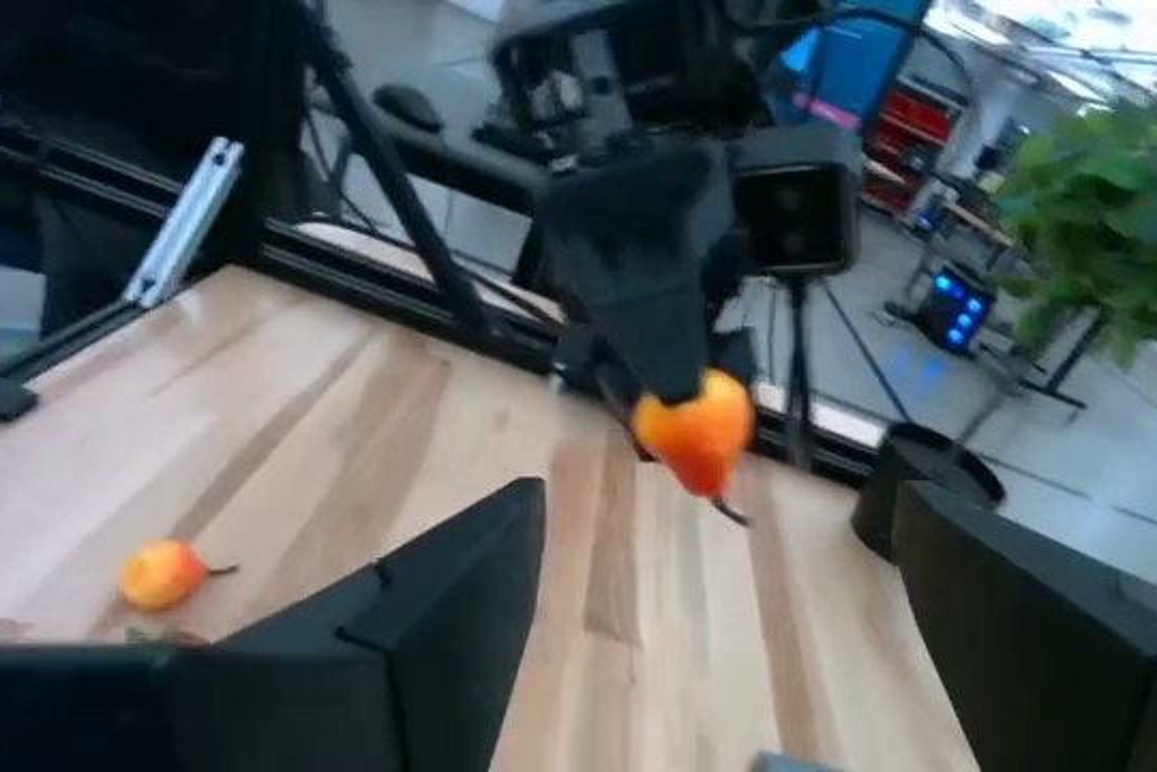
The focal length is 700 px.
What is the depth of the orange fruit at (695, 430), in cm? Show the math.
Physical size ≈ 2.8 cm
Edges: (665, 462), (740, 386)
Size in the image = sqrt((740 - 665)^2 + (462 - 386)^2) = 107 px
Depth = focal length * physical size / size in the image = 700 * 2.8 / 107 = 18.3 cm
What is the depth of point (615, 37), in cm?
20.2
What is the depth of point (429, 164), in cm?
96.7
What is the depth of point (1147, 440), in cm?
485.7
